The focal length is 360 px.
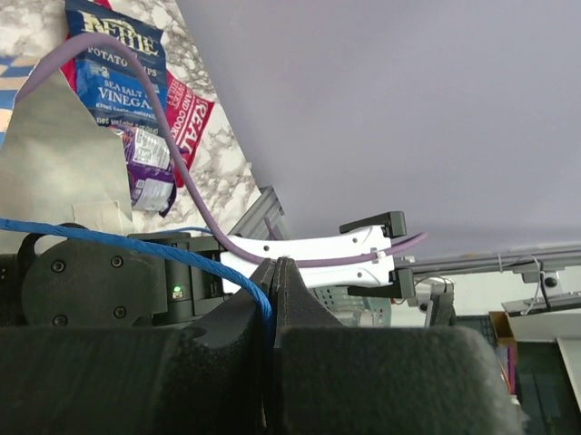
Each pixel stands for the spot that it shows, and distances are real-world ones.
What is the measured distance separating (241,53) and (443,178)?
20.63 inches

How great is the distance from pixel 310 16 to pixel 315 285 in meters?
0.593

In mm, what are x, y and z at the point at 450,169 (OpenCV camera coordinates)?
(340, -114, 768)

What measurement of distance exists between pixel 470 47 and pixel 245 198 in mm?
548

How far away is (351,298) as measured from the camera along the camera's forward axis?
3.430 feet

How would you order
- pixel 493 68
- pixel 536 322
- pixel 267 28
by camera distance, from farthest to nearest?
1. pixel 536 322
2. pixel 267 28
3. pixel 493 68

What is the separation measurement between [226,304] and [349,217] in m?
0.849

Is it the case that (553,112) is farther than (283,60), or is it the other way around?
(283,60)

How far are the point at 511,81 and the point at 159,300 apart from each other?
27.90 inches

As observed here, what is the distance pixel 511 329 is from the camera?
2652mm

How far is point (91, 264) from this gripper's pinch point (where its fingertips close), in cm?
10.8

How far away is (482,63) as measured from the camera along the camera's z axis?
63.8 centimetres

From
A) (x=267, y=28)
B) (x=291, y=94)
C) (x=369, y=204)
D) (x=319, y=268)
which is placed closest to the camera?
(x=319, y=268)

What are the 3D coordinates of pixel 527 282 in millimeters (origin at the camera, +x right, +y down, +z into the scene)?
(529, 136, 797)

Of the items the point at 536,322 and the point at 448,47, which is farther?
the point at 536,322

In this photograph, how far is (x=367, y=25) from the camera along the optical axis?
67.1 cm

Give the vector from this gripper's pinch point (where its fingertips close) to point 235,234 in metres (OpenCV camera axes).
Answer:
(-0.123, 0.008, 0.645)

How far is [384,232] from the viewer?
362 millimetres

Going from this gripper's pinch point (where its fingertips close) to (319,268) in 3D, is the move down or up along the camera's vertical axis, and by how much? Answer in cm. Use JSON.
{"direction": "down", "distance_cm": 2.4}

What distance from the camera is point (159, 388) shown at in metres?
0.030

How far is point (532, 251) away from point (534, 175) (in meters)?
0.182

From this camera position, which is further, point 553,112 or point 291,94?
point 291,94

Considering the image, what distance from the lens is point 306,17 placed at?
2.298ft

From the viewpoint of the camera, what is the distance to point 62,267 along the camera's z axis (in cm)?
18.2

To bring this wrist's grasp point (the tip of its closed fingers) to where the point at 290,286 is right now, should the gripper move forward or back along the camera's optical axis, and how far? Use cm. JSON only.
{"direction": "back", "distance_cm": 4.2}

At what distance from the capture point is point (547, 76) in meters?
0.615

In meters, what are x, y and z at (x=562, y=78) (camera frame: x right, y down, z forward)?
(0.465, -0.250, 0.610)
